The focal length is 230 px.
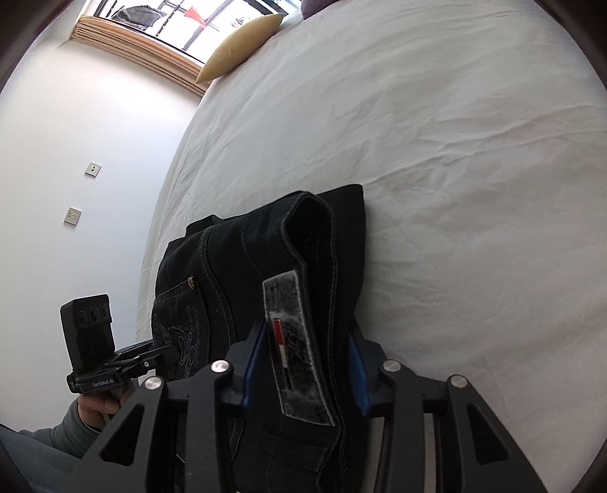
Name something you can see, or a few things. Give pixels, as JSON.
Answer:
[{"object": "yellow pillow", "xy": [239, 46]}]

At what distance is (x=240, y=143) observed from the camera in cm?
27.4

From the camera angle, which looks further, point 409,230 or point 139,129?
point 139,129

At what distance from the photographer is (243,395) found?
6.9cm

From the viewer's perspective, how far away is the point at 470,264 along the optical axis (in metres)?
0.084

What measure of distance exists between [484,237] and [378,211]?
59 mm

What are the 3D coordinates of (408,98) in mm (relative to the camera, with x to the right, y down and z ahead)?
(77, -122, 128)

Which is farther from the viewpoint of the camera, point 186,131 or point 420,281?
point 186,131

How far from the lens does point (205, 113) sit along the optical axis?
1.746 feet

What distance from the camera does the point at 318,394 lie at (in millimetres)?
96

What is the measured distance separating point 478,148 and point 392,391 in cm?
12.8

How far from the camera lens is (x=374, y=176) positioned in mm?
129

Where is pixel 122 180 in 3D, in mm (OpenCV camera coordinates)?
(-1070, -484, 1005)

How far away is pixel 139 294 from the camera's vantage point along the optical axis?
40.9 cm

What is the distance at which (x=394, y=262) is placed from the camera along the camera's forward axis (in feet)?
0.357

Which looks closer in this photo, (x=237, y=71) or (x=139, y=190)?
(x=237, y=71)

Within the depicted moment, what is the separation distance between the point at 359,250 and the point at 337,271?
16 mm

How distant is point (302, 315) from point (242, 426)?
10.0cm
